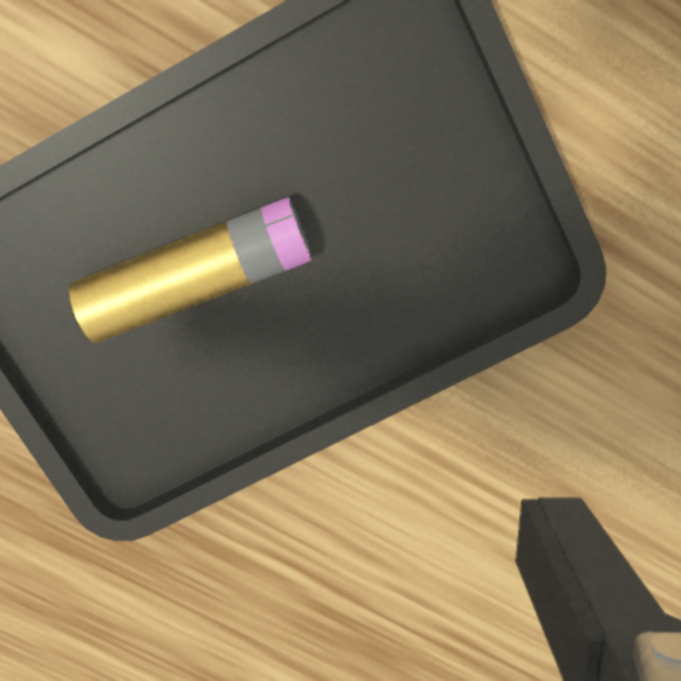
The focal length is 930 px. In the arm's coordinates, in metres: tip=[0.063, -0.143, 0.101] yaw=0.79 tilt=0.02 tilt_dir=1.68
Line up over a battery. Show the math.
Battery: pixel (189, 271)
Where the gripper would land: (250, 292)
Offset right in the image ≈ -0.015 m
Offset up in the image ≈ 0.011 m
Image right, in the arm's axes = (cos(yaw), sin(yaw)) = (cos(0.79), sin(0.79)) = (0.704, 0.710)
Image up, in the arm's axes = (-sin(yaw), cos(yaw)) = (-0.710, 0.704)
Move = offset right × image right + offset up × image up = -0.015 × (0.704, 0.710) + 0.011 × (-0.710, 0.704) = (-0.018, -0.003) m
Goal = tip + move = (0.063, -0.143) + (-0.018, -0.003) = (0.045, -0.146) m
Length of the move = √((-0.018)² + (-0.003)²) = 0.018 m
Already lined up (within 0.02 m)? 0.018 < 0.02, so yes
